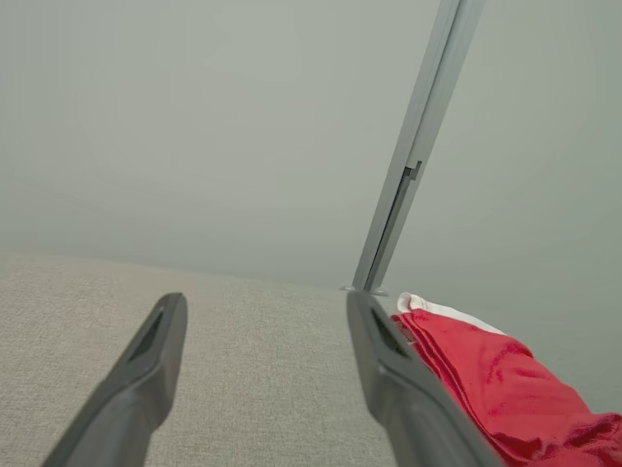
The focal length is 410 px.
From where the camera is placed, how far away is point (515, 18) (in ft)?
2.266

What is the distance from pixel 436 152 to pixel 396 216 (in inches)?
5.26

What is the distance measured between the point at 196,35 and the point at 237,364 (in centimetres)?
50.5

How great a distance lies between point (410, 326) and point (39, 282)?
35.1 centimetres

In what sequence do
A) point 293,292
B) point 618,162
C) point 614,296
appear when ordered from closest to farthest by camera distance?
point 293,292
point 618,162
point 614,296

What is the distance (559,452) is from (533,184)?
653mm

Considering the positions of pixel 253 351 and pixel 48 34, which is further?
pixel 48 34

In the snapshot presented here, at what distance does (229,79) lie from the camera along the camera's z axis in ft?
2.088

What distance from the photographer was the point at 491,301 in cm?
90.1

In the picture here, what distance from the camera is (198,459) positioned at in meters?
0.233

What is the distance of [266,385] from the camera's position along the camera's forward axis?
0.305 meters

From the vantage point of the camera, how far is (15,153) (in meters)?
0.612

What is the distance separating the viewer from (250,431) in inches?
10.26

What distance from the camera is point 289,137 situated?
2.263 ft

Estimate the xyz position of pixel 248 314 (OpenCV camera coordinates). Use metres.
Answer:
(-0.063, 0.081, 0.401)

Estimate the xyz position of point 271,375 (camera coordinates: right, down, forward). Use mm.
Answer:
(-31, 113, 318)

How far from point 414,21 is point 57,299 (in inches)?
24.99

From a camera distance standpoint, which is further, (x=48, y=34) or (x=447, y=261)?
(x=447, y=261)

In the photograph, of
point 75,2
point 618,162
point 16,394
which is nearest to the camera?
point 16,394

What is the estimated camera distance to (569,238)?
86.2 cm

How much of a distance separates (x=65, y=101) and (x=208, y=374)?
525 mm

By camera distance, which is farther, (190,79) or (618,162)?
(618,162)

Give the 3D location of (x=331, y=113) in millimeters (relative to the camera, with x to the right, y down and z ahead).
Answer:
(33, -198, 688)
